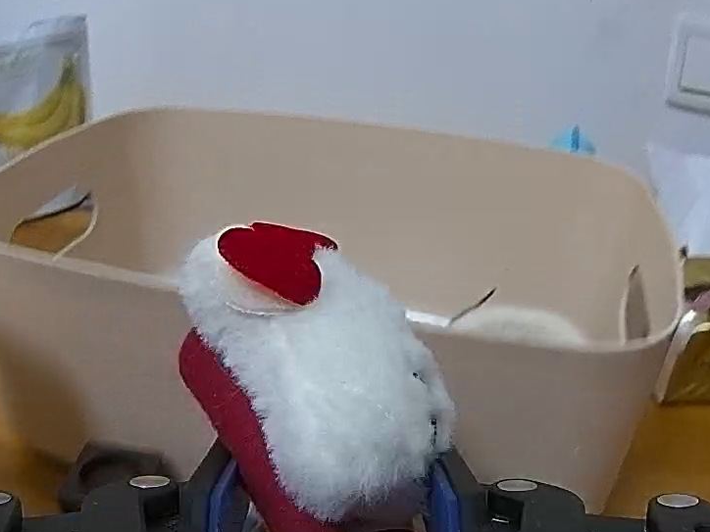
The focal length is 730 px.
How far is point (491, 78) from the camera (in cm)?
66.5
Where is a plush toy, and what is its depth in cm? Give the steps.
Position in the image: (301, 359)
Opposite edges: (244, 482), (444, 385)
Apparent size = √((444 - 244)² + (482 - 385)²) = 222 px
Physical size ≈ 3.7 cm
Depth = focal length · physical size / apparent size = 730 · 3.7 / 222 = 12.2 cm
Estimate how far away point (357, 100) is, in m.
0.698
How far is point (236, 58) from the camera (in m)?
0.697
